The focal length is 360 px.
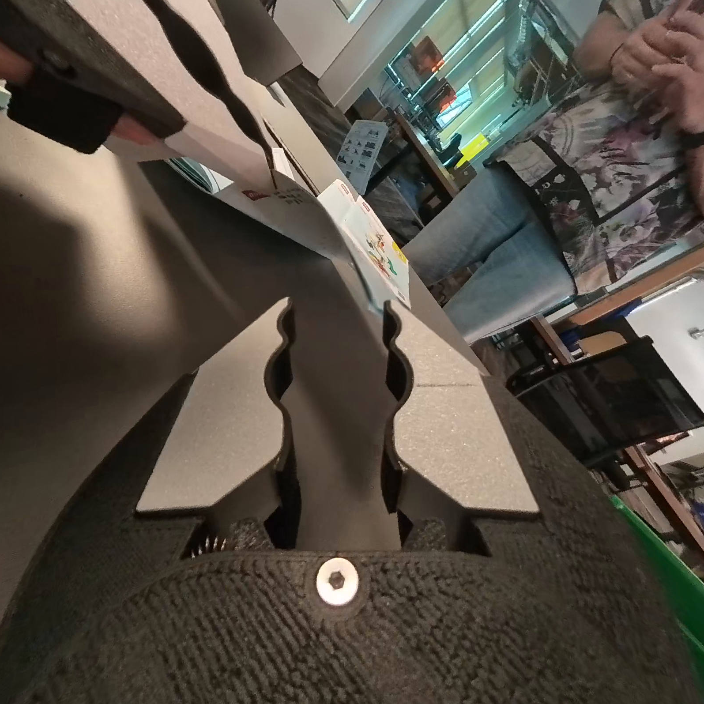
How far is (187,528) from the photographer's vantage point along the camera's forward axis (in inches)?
2.40

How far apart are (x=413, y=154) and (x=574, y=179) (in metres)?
1.864

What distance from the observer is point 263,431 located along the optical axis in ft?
0.258

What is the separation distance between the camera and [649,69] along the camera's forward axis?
62.6cm

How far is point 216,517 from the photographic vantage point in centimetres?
6.4

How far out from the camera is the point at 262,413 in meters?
0.083

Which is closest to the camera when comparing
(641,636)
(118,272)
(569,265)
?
(641,636)

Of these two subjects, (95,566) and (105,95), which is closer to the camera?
(95,566)

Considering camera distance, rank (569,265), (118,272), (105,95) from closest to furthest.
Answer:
(105,95) → (118,272) → (569,265)

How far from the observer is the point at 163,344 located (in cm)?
15.8

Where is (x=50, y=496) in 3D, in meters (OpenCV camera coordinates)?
(-0.090, 0.042, 0.104)

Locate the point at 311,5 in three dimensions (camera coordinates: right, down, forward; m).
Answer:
(-0.452, -3.743, 3.636)

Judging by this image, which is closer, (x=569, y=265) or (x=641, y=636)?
(x=641, y=636)

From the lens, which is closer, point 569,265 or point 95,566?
point 95,566

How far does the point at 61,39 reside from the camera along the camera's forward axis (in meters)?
0.086

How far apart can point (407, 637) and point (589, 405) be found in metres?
2.084

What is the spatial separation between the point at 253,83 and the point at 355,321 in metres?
0.389

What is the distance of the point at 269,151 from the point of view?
164 mm

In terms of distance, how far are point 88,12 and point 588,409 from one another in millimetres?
2124

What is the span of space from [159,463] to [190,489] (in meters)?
0.010

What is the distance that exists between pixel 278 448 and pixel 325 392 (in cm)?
15.4

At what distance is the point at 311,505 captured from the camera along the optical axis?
0.175 m

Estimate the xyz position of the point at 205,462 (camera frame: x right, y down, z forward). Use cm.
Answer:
(-3.0, 2.2, 7.2)
